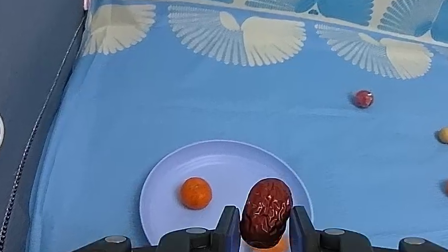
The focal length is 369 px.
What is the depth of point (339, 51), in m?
0.721
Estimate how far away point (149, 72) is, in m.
0.584
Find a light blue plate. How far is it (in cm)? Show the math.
Location: (223, 155)
Edges: (140, 198), (296, 174)
Span in the image = sqrt((296 - 140)^2 + (198 - 174)^2) = 158 px
True span: about 19.4 cm
Depth = focal length * true span / span in the image = 369 * 19.4 / 158 = 45.3 cm
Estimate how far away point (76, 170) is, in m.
0.419
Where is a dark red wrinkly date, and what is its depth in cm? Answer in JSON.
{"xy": [267, 213], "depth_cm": 14.4}
